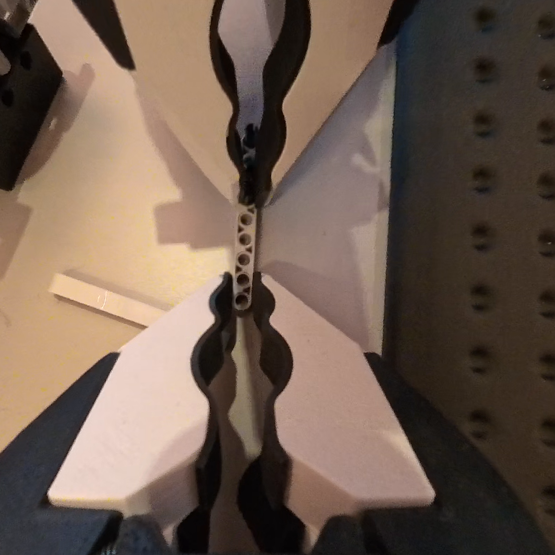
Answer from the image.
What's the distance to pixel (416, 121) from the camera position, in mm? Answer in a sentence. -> Pixel (416, 121) sits 164 millimeters from the camera.
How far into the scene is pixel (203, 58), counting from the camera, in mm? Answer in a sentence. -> In this image, the depth of pixel (203, 58) is roughly 94 millimeters.
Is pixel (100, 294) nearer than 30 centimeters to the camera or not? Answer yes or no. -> yes
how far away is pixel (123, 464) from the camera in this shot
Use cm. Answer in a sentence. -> Relative to the camera, pixel (123, 464) sits at a depth of 6.3 centimeters.
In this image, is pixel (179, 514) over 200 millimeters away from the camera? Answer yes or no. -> no
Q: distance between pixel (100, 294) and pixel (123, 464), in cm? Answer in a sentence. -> The direct distance between pixel (100, 294) and pixel (123, 464) works out to 9.1 centimeters.
